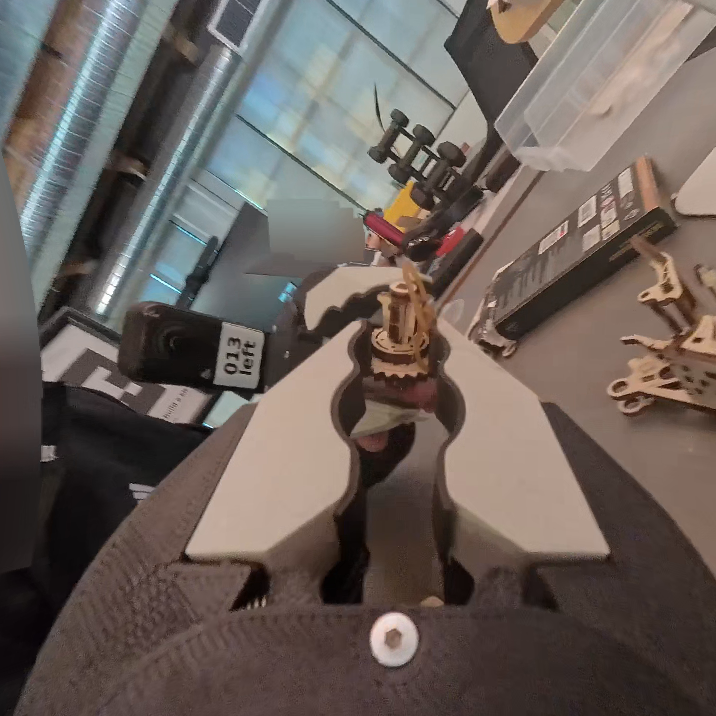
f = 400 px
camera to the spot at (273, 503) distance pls ~7.2 cm
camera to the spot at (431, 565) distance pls ~28.9 cm
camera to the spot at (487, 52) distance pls ~136.9 cm
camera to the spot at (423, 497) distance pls ~36.0 cm
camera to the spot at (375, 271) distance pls ~17.6 cm
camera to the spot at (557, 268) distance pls ~31.4 cm
